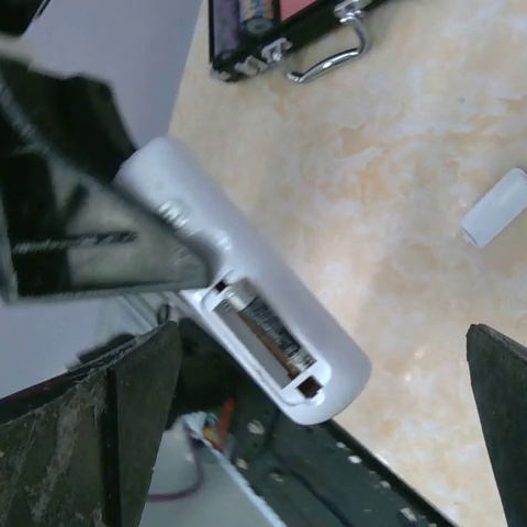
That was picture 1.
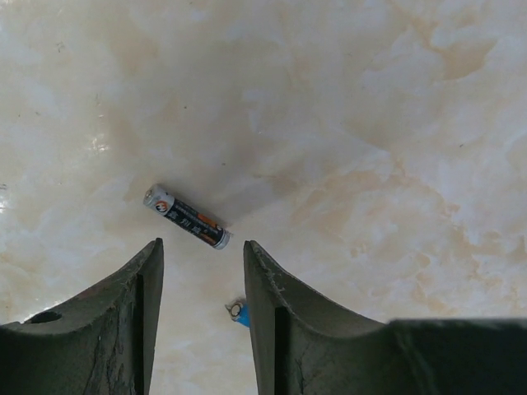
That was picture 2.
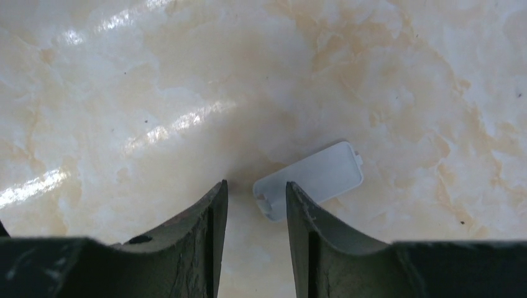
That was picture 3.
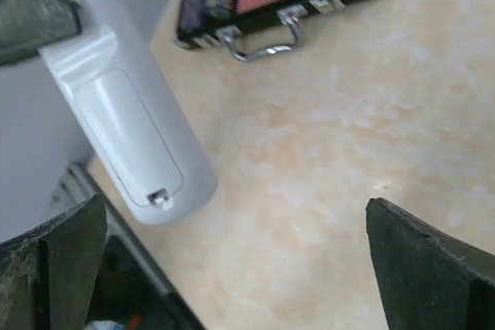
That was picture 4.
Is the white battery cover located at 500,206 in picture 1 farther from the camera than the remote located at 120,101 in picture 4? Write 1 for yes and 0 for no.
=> 1
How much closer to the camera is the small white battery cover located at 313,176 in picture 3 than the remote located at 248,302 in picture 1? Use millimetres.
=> 43 millimetres
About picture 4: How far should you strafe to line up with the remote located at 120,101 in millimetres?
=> Left: 50 millimetres
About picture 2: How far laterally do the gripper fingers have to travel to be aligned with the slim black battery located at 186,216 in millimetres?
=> Left: 7 millimetres
